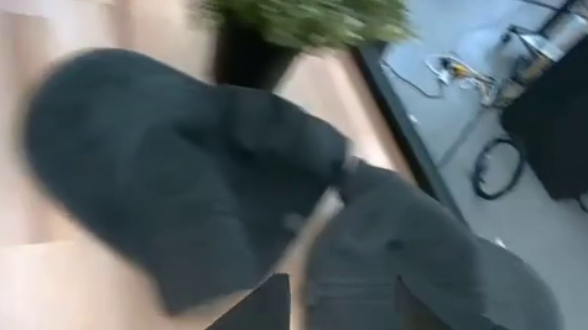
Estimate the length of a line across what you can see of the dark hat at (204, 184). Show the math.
Actual size ≈ 19.5 cm
Edge pixels: (51, 73), (287, 245)
Size in pixels = √((287 − 51)² + (245 − 73)²) = 292 px
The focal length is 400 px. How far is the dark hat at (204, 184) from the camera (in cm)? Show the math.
Depth = focal length × actual size / size in pixels = 400 × 19.5 / 292 = 26.7 cm
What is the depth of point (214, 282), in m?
0.228
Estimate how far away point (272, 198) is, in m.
0.295
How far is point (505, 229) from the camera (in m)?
1.830
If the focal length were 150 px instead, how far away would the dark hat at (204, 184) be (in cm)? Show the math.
Depth = focal length × actual size / size in pixels = 150 × 19.5 / 292 = 10.0 cm
